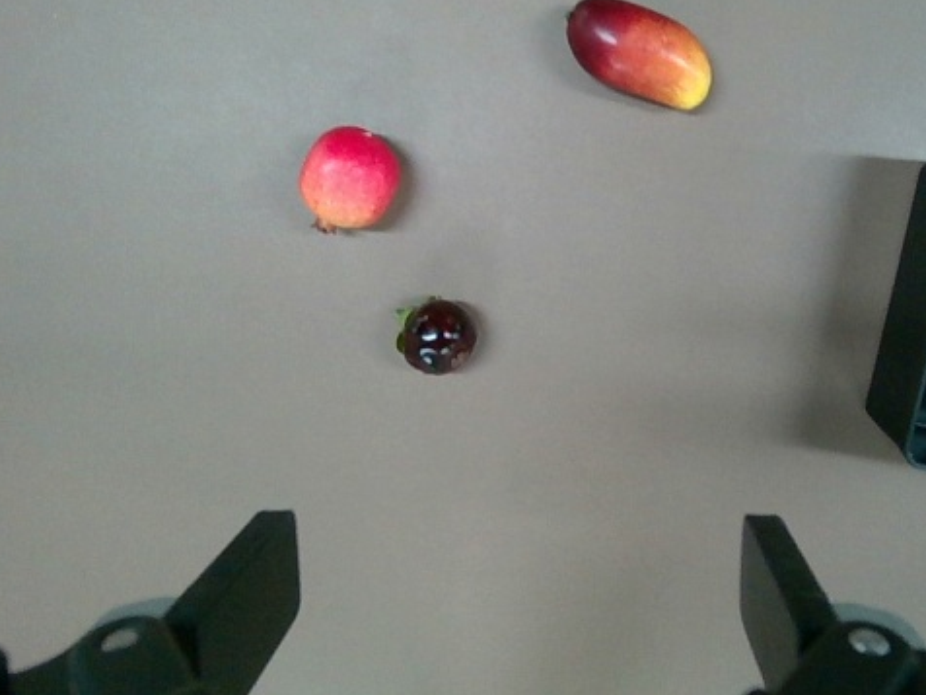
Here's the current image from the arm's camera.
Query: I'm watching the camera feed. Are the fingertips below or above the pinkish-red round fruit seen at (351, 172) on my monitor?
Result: The fingertips appear below the pinkish-red round fruit seen at (351, 172) in the picture.
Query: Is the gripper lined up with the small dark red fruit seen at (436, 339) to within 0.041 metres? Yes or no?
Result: No.
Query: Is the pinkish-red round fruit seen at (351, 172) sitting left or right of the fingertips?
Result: Easy: left.
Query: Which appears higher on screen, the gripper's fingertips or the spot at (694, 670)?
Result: In the picture, the gripper's fingertips appear higher than the spot at (694, 670).
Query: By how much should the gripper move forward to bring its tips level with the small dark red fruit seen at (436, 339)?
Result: 42.9 centimetres more.
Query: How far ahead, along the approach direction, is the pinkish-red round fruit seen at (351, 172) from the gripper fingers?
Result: Close to 41.1 centimetres.
